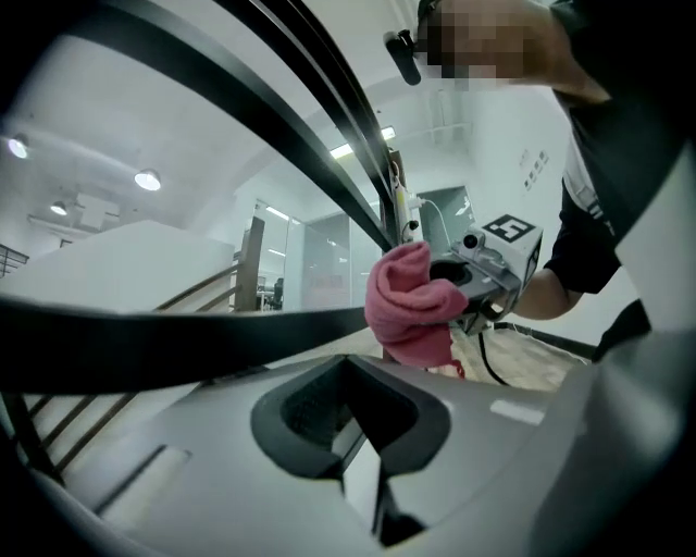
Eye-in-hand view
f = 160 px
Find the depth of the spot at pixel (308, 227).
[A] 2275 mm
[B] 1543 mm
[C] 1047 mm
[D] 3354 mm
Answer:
[D] 3354 mm
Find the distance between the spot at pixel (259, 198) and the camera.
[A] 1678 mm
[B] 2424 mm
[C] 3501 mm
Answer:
[B] 2424 mm
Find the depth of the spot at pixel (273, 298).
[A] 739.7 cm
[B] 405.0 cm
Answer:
[B] 405.0 cm
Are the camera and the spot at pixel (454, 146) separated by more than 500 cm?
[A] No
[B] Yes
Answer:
[A] No
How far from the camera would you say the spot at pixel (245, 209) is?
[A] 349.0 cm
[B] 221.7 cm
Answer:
[B] 221.7 cm
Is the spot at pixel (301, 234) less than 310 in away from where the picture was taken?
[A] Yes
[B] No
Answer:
[A] Yes
